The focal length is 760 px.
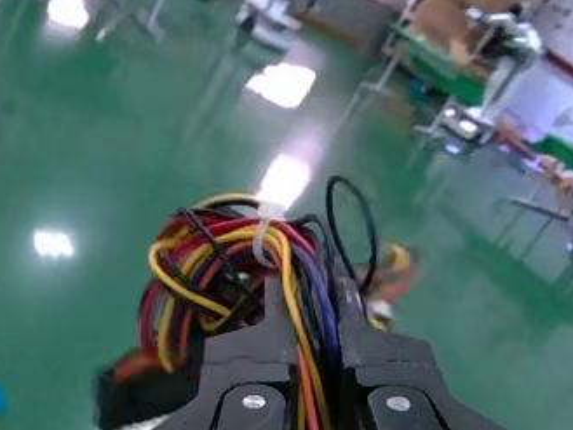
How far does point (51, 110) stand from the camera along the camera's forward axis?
141.12 inches

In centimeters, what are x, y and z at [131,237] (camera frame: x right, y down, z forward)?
(-60.5, 9.1, 294.4)

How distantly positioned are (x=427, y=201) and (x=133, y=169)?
2269 millimetres

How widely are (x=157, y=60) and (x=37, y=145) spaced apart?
1.929 metres

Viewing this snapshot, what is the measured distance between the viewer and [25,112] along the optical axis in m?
3.447

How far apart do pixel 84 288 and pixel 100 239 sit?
34.7 centimetres

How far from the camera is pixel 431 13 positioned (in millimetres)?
7681

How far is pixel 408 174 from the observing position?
5.381 m

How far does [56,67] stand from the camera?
4.100 m

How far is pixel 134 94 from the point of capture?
4277 millimetres

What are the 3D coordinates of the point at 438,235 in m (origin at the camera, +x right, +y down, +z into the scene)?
(0.895, 0.132, 4.563)

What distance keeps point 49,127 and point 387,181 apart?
2.332 metres

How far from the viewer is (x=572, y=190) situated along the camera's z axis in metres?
6.485

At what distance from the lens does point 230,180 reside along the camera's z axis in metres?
3.895

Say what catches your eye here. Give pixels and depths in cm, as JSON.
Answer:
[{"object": "green floor", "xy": [94, 117], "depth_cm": 376.8}]
